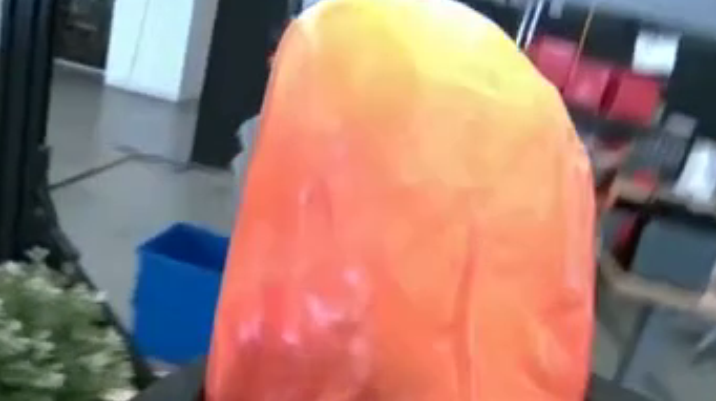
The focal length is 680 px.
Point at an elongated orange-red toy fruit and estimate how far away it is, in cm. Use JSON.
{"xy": [397, 385], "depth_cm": 8.1}
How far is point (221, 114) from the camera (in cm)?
502.3
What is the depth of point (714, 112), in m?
4.643
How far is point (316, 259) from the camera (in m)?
0.084
